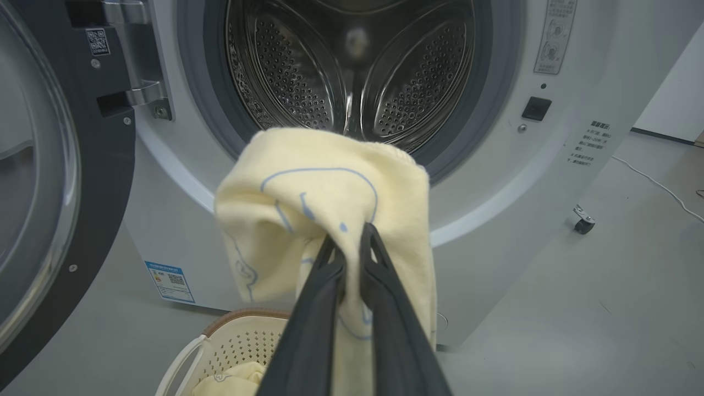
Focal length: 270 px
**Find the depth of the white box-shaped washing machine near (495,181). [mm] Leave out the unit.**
318

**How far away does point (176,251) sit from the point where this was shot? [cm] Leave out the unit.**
37.9

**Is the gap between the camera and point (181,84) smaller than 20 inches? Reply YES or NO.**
YES

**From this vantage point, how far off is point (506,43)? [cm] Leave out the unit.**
23.8

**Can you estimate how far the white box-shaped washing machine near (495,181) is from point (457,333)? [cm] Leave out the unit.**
32.3

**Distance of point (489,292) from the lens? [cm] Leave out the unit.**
41.7

